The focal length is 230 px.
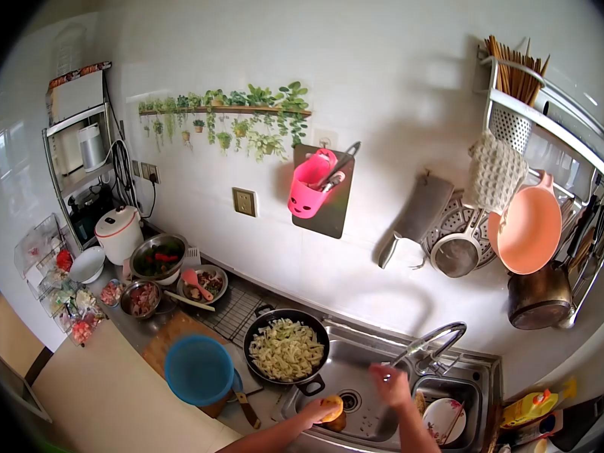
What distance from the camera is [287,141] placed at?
542mm

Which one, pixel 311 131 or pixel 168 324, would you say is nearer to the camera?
pixel 311 131

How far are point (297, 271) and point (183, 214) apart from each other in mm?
542

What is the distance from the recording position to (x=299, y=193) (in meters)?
0.511

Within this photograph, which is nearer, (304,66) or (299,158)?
(304,66)

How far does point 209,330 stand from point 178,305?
19.2 centimetres

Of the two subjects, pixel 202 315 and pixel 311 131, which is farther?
pixel 202 315

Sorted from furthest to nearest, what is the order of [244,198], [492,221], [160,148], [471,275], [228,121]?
[160,148], [244,198], [228,121], [471,275], [492,221]

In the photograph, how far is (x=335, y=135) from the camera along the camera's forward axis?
0.486 m

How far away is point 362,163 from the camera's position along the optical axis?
1.635ft

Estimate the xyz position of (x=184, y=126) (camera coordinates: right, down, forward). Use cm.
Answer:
(-40.2, -33.5, 65.9)

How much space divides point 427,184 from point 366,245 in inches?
9.36

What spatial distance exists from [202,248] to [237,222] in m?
0.308

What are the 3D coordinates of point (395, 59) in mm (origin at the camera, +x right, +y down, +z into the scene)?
(178, -333, 344)

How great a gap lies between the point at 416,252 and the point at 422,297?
0.569ft

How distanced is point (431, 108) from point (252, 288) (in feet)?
2.782

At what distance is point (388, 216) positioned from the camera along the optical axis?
0.542m

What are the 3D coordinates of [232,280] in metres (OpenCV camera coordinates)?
(-0.287, 0.220, 0.916)

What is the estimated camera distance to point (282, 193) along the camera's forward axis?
0.629 m

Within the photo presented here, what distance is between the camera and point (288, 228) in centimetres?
68.7

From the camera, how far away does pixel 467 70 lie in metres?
0.285

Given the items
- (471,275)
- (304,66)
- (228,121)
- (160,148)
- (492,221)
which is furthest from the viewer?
(160,148)

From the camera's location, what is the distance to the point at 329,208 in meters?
0.578
